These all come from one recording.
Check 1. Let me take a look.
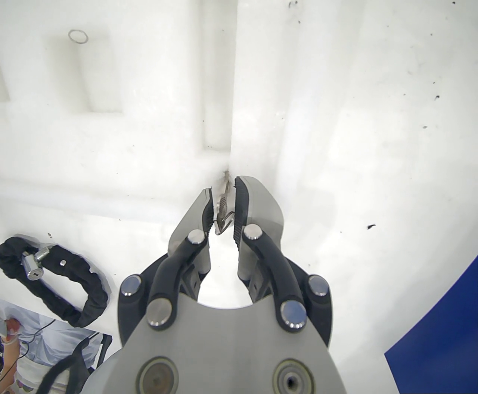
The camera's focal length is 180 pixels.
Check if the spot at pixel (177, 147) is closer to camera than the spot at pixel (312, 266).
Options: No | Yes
Yes
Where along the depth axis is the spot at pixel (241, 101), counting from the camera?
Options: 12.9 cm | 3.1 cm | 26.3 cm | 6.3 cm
12.9 cm
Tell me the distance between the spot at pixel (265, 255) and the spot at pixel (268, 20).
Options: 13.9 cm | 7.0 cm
13.9 cm
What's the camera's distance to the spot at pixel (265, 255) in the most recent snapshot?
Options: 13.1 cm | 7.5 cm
7.5 cm
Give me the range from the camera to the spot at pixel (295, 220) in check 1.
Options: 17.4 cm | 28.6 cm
17.4 cm
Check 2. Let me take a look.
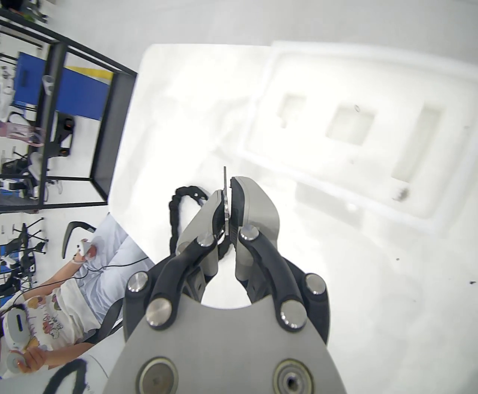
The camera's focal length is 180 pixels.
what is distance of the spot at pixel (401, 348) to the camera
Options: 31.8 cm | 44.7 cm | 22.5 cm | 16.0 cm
22.5 cm
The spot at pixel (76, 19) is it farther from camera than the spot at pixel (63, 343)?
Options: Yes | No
Yes
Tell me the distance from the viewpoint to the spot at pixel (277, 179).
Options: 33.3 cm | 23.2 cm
33.3 cm
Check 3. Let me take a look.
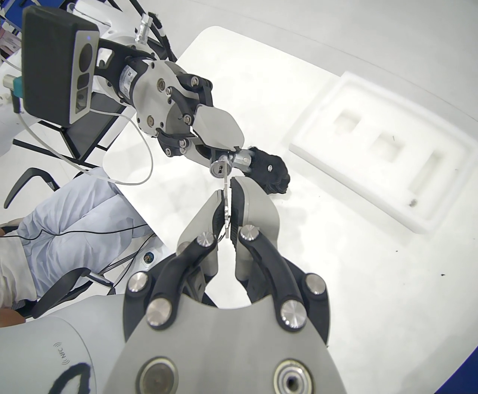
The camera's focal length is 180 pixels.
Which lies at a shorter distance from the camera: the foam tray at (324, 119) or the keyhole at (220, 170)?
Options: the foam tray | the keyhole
the keyhole
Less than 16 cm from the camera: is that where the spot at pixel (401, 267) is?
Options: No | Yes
No
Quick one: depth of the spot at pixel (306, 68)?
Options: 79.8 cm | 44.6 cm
44.6 cm
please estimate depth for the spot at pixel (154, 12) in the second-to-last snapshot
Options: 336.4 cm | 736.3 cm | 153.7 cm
153.7 cm
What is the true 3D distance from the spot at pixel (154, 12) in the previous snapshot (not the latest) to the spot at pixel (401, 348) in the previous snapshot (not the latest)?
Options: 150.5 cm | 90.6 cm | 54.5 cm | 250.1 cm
250.1 cm
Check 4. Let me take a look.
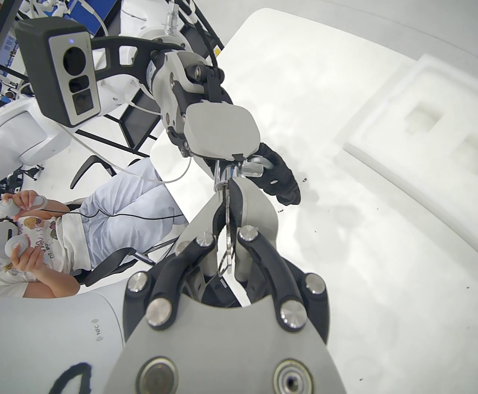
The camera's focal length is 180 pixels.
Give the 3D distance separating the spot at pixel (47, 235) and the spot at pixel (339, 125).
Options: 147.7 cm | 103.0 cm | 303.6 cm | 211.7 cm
103.0 cm
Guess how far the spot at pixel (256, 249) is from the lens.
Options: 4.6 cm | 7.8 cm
7.8 cm
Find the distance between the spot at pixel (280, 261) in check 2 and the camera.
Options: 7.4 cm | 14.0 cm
7.4 cm
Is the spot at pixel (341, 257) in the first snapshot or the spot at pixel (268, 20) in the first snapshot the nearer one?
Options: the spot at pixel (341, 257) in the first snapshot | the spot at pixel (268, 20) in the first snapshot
the spot at pixel (268, 20) in the first snapshot
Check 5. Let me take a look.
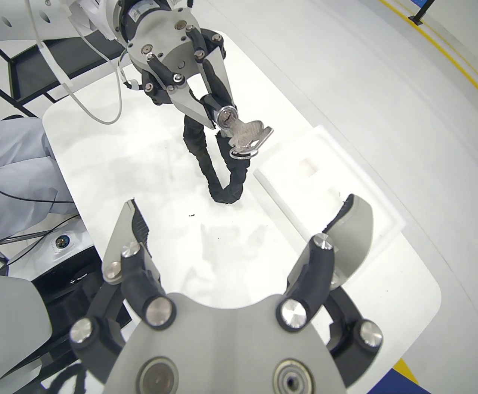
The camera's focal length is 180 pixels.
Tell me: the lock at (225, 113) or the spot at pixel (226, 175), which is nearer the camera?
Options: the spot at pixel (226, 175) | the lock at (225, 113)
the lock at (225, 113)
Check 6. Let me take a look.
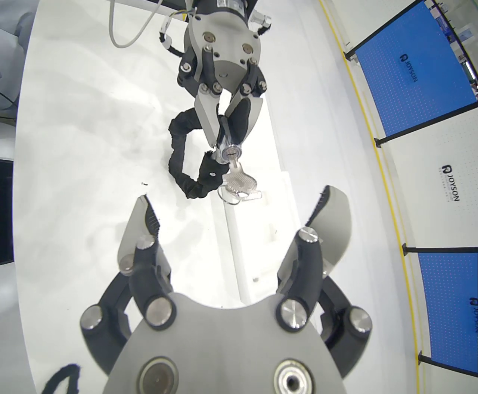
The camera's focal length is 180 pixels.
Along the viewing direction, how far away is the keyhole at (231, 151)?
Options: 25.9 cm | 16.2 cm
16.2 cm
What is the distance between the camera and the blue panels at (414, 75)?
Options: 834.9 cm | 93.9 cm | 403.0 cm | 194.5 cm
194.5 cm
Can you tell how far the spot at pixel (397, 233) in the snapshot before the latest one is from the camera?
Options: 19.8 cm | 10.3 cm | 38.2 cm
38.2 cm
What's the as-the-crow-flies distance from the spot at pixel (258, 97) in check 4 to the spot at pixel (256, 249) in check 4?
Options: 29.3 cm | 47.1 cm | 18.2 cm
47.1 cm
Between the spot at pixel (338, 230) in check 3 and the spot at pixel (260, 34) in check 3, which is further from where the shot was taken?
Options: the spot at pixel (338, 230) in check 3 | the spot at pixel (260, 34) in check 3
the spot at pixel (260, 34) in check 3
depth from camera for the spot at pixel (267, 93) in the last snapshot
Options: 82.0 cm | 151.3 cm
151.3 cm
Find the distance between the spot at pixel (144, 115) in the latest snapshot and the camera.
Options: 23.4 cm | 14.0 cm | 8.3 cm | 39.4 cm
39.4 cm
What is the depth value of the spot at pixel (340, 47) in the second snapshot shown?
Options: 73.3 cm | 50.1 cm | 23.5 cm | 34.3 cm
23.5 cm
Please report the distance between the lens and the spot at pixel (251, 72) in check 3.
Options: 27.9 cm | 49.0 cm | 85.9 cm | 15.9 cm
49.0 cm
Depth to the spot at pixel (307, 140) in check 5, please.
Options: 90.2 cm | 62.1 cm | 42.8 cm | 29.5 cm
42.8 cm
